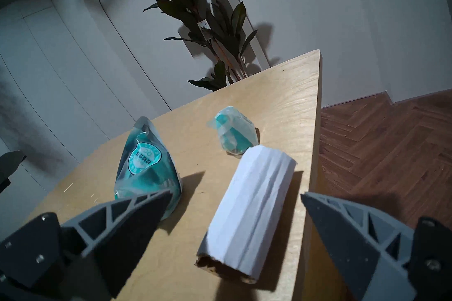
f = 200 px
Operator: How wide does the white packet at pixel 250,215 measure?
Robot: Looks like 4.1 cm.
Operator: how long is the thing, the white packet at pixel 250,215
Robot: Best guess, 8.8 cm.
Operator: Tell me the distance from the viewpoint to the white packet at pixel 250,215.
Robot: Its depth is about 12.6 cm.
